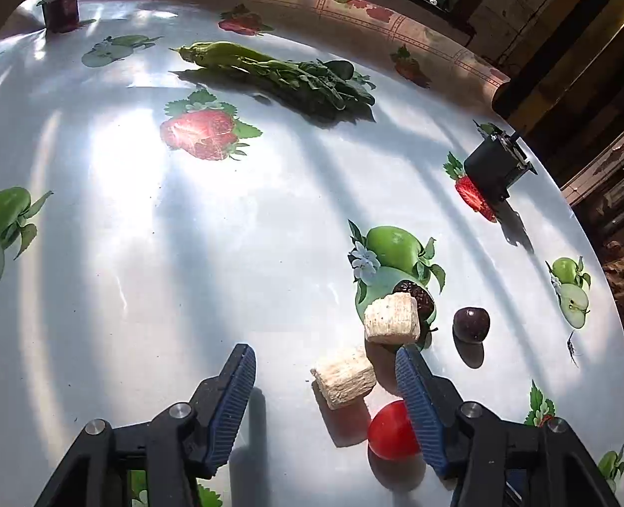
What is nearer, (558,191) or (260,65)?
(260,65)

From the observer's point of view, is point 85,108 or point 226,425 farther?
point 85,108

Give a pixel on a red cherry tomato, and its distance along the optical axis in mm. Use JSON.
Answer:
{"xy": [389, 431], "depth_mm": 111}

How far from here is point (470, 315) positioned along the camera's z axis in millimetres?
170

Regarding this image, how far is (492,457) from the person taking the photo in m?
0.052

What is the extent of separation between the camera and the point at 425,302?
0.163 m

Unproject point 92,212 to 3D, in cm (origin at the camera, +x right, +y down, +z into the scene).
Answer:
(-12.2, -2.4, 13.8)

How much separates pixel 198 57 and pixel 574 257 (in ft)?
1.546

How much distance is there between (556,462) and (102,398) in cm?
16.3

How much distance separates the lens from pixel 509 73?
3.168ft

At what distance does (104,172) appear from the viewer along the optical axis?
0.500ft

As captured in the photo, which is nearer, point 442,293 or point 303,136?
point 442,293

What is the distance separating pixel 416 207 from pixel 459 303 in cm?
8.2

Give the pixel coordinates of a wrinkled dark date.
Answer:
[419,295]

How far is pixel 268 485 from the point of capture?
104 millimetres

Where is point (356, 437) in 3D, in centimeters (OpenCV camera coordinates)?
(2.1, 8.8, 12.8)

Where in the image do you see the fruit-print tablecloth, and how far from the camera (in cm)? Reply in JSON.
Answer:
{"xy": [128, 242], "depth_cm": 13.8}

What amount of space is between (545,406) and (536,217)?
24.8 centimetres

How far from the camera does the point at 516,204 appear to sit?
0.317 metres

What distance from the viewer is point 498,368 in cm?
17.8

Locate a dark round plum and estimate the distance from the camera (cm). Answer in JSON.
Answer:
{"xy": [471, 324], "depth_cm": 16.8}
